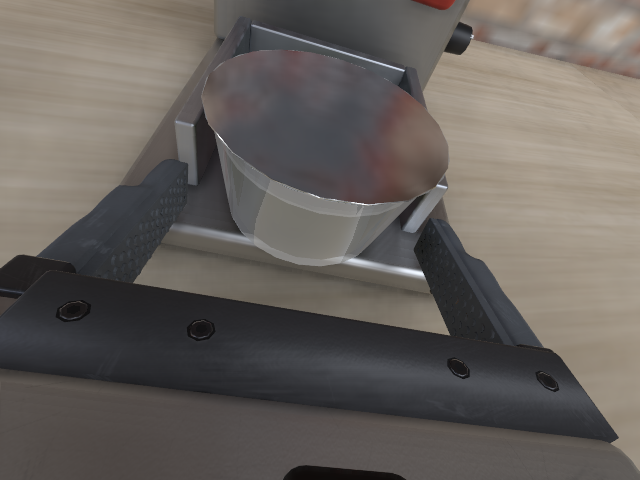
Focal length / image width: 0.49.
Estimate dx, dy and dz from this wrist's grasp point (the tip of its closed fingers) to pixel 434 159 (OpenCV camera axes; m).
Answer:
(0.055, -0.022, -0.007)

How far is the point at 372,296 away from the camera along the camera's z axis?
0.622 feet

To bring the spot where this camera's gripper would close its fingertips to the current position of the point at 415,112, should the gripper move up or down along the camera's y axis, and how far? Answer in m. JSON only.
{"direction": "up", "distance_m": 0.052}

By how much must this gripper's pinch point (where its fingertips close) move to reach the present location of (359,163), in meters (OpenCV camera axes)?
(0.020, -0.016, -0.022)

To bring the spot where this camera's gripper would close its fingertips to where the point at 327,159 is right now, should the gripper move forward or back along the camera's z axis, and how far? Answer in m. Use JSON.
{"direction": "back", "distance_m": 0.026}

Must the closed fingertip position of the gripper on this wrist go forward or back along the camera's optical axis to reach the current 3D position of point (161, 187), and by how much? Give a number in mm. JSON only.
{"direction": "back", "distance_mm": 35}

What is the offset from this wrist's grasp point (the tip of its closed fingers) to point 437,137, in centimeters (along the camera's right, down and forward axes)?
(6.1, -3.6, 0.6)

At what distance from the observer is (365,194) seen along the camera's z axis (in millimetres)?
119

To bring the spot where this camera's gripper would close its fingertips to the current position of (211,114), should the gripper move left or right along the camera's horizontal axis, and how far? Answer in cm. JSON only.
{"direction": "left", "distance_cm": 3.8}

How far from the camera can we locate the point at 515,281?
0.742 ft

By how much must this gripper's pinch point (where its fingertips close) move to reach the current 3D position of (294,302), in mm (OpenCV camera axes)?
(-10, 48, 23)

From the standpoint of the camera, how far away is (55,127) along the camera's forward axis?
0.21m

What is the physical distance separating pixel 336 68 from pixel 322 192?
0.322 ft

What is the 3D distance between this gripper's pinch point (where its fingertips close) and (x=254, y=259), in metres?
0.05

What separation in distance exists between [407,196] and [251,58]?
0.343 ft

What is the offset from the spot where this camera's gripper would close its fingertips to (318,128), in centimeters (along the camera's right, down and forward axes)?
(0.4, -3.3, -1.5)

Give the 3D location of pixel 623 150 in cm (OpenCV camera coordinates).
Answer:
(39.1, -11.5, 41.9)

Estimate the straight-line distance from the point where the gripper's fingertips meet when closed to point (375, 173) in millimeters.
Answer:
37

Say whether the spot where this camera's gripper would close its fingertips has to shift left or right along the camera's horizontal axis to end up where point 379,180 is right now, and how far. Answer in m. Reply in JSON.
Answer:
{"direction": "right", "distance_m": 0.027}

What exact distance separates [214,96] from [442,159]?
0.334 feet
